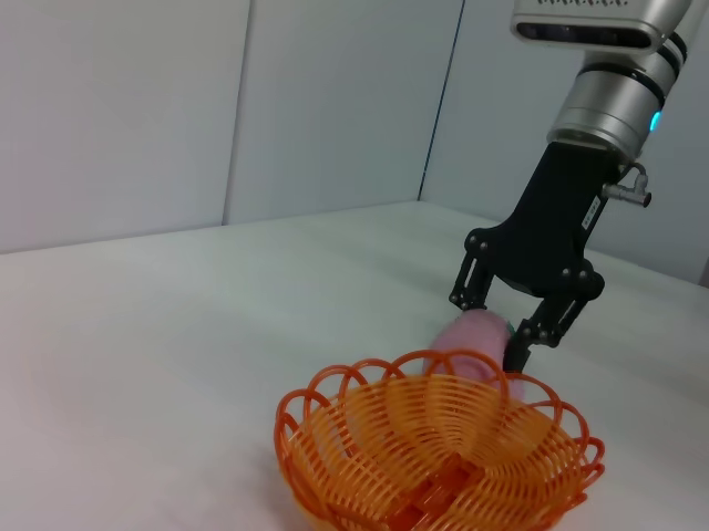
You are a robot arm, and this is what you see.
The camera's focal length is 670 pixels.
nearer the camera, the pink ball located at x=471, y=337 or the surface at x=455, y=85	pink ball located at x=471, y=337
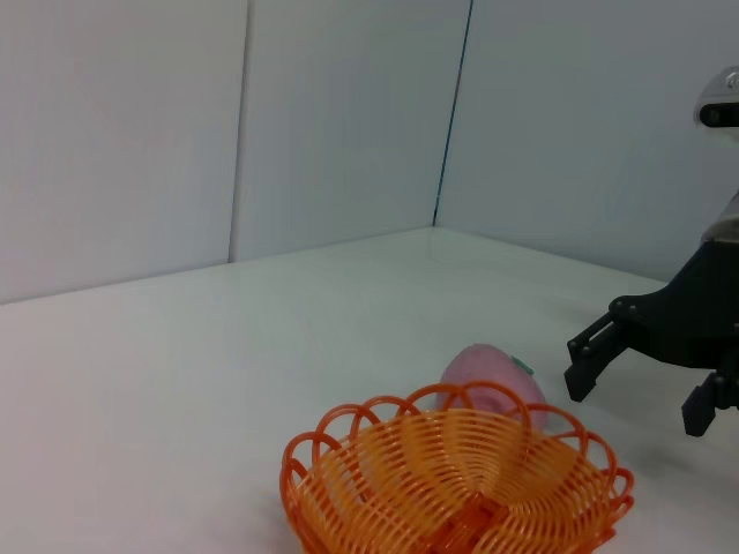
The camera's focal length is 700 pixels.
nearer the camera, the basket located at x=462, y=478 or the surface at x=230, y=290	basket located at x=462, y=478
